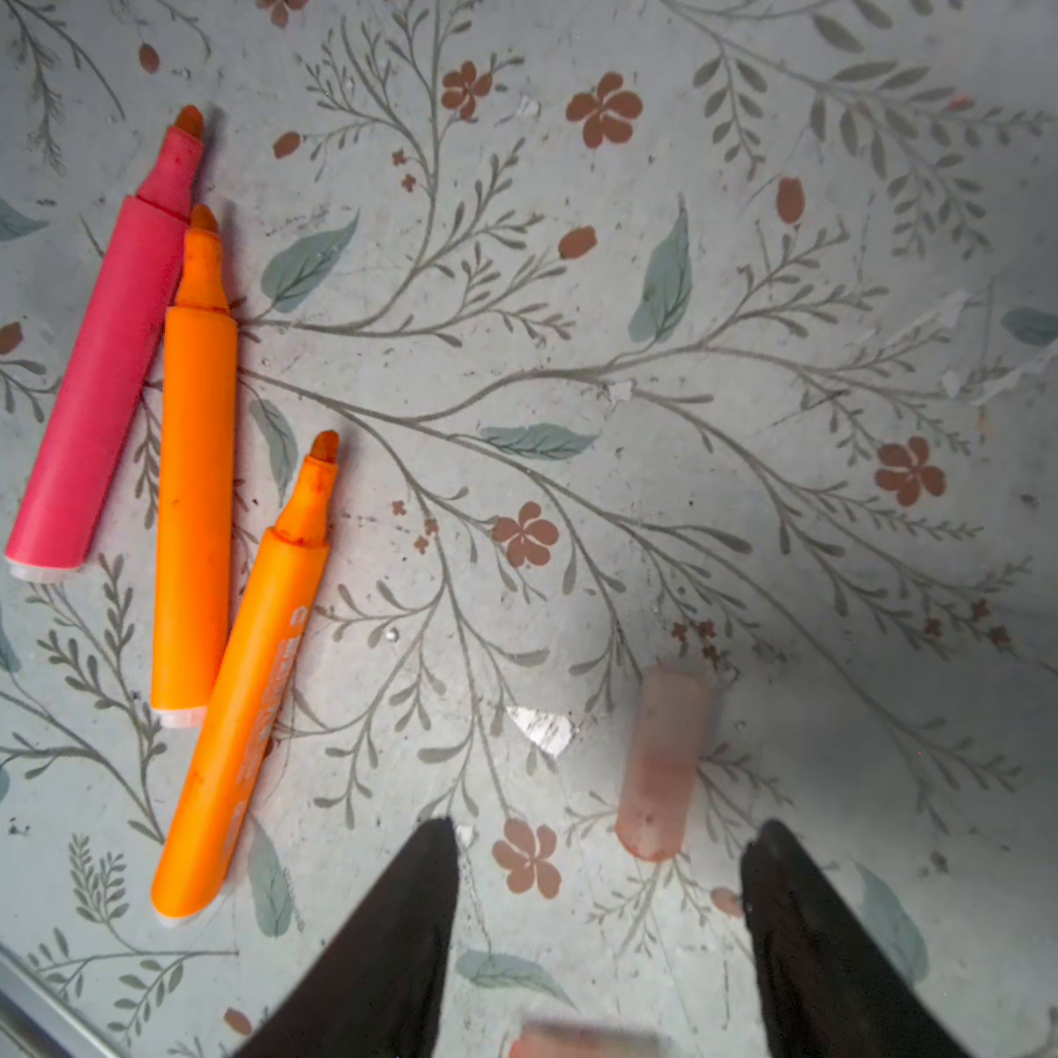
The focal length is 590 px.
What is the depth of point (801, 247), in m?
0.133
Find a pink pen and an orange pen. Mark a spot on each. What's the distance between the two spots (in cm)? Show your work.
Pink pen: pixel (84, 438), depth: about 15.4 cm
Orange pen: pixel (255, 674), depth: about 14.3 cm
Difference in the image plane: about 7.5 cm
Depth difference = 15.4 - 14.3 = 1.1 cm
Distance = sqrt(difference in the image plane^2 + depth difference^2) = sqrt(7.5^2 + 1.1^2) = 7.6 cm
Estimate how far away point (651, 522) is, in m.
0.139
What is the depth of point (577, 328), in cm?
14.2
